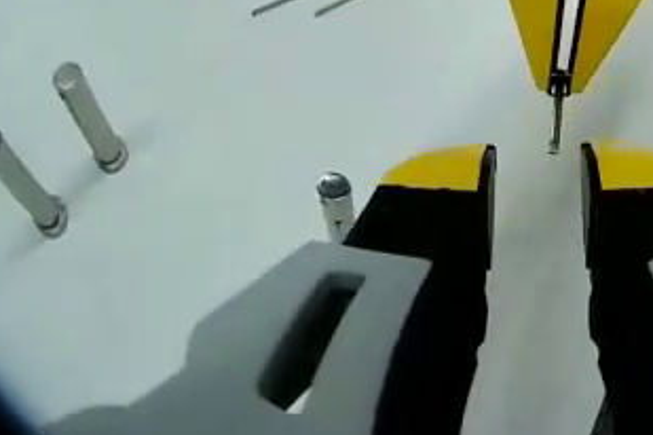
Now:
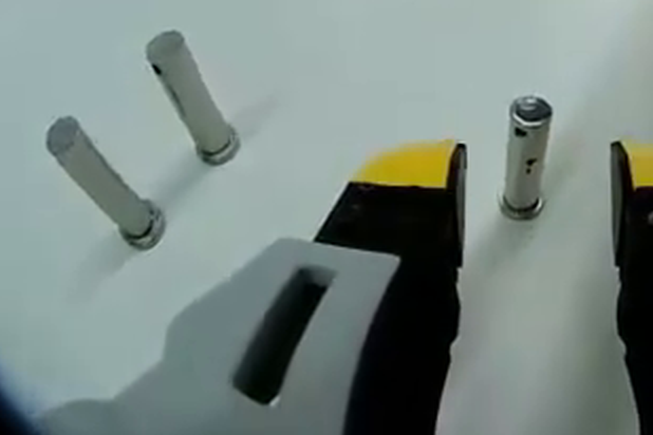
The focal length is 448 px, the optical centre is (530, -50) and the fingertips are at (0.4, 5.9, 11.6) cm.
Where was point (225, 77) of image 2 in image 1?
[119, 95]
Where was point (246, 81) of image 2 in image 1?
[139, 97]
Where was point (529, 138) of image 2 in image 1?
[331, 208]
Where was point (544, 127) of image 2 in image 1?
[345, 201]
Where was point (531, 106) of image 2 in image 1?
[335, 182]
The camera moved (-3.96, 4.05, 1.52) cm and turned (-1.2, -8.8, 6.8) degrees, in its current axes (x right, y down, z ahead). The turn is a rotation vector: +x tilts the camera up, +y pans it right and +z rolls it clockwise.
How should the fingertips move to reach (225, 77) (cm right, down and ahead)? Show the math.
Same point in image 1: (119, 95)
Lens distortion: too large to triangulate
Depth by eye ~ 20.6 cm
Right of the camera ~ -17.6 cm
Down from the camera ~ 7.3 cm
Offset = (right, down, depth) - fingertips = (-17.6, 7.3, 20.6) - (0.4, 5.9, 11.6) = (-18.0, 1.4, 9.0) cm
Would the fingertips close on that exact spot? no
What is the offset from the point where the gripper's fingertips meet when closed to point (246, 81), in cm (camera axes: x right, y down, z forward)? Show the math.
Same point in image 1: (139, 97)
Lens distortion: too large to triangulate
Depth by eye ~ 20.6 cm
Right of the camera ~ -15.9 cm
Down from the camera ~ 7.3 cm
Offset = (right, down, depth) - fingertips = (-15.9, 7.3, 20.6) - (0.4, 5.9, 11.6) = (-16.3, 1.4, 9.0) cm
Would the fingertips close on that exact spot? no
